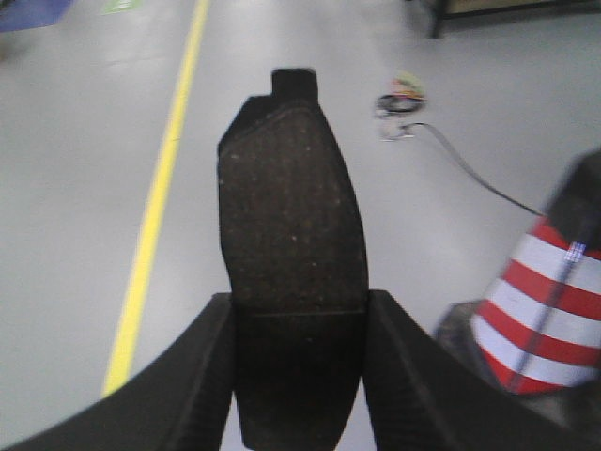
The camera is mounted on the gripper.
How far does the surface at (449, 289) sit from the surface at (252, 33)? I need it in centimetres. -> About 211.5 cm.
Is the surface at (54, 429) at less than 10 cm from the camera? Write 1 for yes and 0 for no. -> 1
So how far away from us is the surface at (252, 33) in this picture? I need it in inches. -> About 111.8 in.
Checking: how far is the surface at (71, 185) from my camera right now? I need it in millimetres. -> About 1889 mm.
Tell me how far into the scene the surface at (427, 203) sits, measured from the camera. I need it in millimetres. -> About 1617 mm.
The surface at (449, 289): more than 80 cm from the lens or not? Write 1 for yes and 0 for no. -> 1
